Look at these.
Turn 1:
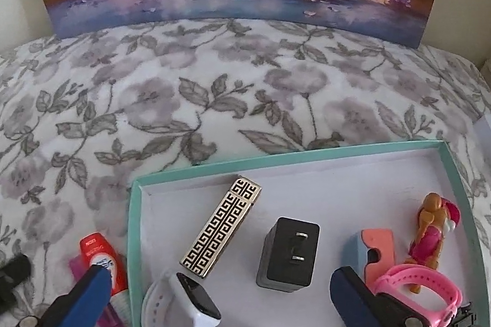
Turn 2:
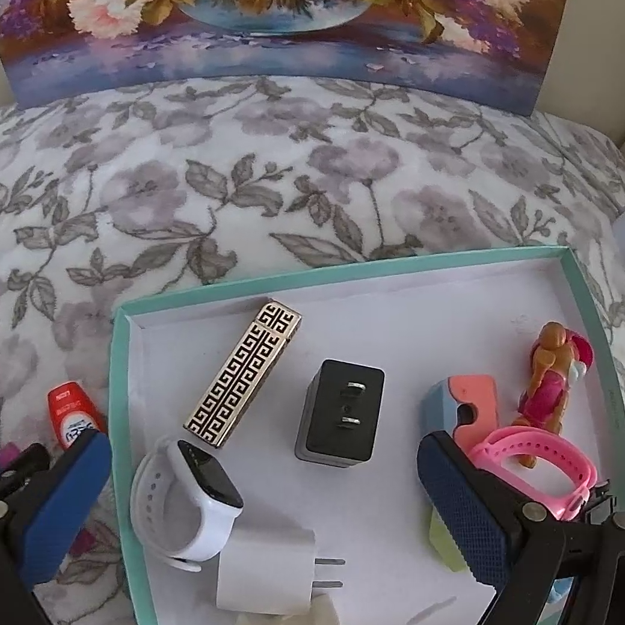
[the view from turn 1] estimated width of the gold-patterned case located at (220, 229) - 21mm.
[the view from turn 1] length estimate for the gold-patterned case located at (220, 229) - 81mm.
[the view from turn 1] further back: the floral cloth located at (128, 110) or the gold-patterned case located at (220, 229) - The floral cloth.
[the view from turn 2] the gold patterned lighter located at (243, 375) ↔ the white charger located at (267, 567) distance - 94mm.
